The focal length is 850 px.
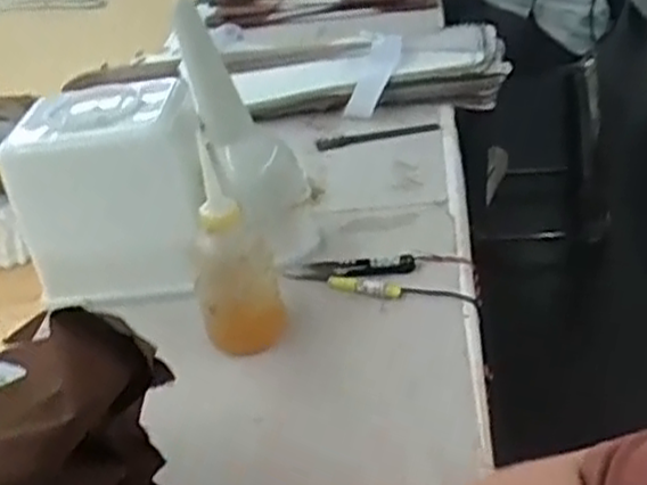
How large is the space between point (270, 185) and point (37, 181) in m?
0.196

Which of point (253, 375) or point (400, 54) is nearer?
point (253, 375)

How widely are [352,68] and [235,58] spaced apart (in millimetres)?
212

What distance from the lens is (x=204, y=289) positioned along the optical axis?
0.640 meters

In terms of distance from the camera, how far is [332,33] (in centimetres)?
123.3

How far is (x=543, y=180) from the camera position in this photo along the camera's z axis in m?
2.448

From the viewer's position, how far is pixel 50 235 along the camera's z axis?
2.344ft

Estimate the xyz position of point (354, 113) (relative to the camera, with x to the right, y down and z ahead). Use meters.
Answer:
(0.037, -0.154, 1.008)

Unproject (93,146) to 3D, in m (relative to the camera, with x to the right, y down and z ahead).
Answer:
(-0.179, -0.075, 0.659)

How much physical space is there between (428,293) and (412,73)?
1.382 feet

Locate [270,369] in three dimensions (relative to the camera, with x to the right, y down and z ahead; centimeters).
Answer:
(-3.8, 9.2, 61.2)

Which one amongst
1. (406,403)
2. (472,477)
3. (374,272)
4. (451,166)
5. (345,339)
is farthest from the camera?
(451,166)

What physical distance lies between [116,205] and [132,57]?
2.110ft

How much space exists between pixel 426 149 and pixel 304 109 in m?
0.191

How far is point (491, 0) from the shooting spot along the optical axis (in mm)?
1833

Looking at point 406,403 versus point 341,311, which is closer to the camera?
point 406,403

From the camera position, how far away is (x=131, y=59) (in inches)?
50.03

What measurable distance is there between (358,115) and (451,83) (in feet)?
0.431

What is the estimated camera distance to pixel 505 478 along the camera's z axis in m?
0.345

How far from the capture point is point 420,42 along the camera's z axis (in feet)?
3.339

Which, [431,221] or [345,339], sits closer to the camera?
[345,339]

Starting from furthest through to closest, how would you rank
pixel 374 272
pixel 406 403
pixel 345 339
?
pixel 374 272 → pixel 345 339 → pixel 406 403

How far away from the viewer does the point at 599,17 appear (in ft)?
6.687
